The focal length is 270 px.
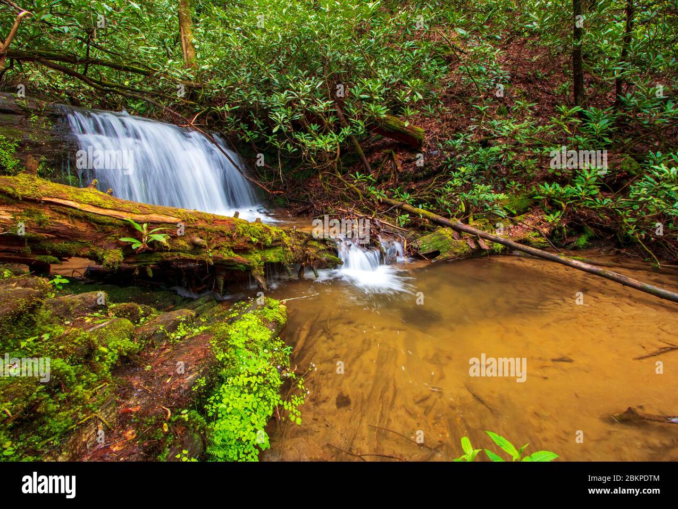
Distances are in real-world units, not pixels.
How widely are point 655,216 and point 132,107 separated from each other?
597 inches

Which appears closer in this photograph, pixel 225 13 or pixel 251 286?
pixel 251 286

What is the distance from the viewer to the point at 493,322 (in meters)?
4.05

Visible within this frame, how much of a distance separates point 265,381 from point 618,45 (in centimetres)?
1031

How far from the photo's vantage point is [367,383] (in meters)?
3.01

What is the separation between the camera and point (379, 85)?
648cm

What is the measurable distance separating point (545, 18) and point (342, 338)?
1029 centimetres

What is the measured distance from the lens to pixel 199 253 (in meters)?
3.78

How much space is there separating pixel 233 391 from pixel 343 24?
8052mm

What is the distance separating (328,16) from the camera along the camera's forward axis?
6.45 m

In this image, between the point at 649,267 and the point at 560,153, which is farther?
the point at 560,153

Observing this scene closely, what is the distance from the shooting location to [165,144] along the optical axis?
7.86m

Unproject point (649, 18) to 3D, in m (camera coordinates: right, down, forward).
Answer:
(6.69, -5.07, 5.82)

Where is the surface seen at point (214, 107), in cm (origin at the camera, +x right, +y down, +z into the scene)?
(-360, -424, 790)

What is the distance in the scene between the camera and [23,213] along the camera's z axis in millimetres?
2853

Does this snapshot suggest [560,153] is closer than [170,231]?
No

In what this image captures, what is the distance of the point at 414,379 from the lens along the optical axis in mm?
3049

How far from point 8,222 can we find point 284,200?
7318mm

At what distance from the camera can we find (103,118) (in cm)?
713

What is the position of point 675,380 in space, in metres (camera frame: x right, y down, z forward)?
(3.51, 1.31, 2.81)
